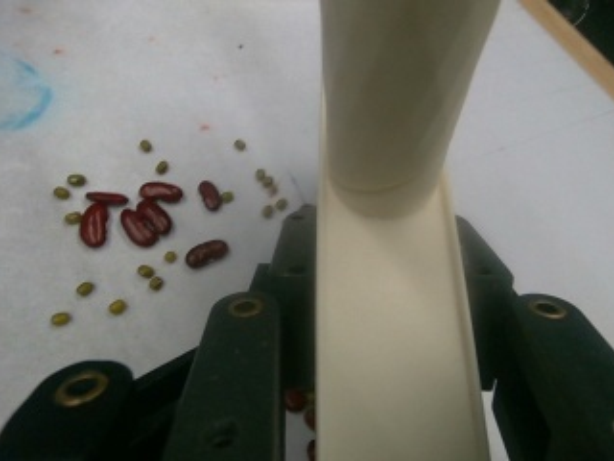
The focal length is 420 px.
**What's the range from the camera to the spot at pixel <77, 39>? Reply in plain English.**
Roughly 7.9 inches.

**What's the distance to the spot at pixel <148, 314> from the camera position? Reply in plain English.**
Approximately 5.7 inches.

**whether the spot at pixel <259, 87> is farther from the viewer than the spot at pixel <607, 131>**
Nope

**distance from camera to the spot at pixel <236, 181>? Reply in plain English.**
The spot at pixel <236, 181> sits about 7.2 inches away.

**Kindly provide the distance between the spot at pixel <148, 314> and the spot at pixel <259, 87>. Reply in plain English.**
It's about 5.0 inches.

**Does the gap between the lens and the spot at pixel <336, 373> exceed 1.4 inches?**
Yep

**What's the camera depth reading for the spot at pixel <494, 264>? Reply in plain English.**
I'd estimate 3.3 inches.

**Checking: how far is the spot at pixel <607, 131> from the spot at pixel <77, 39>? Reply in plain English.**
13.2 inches or so.

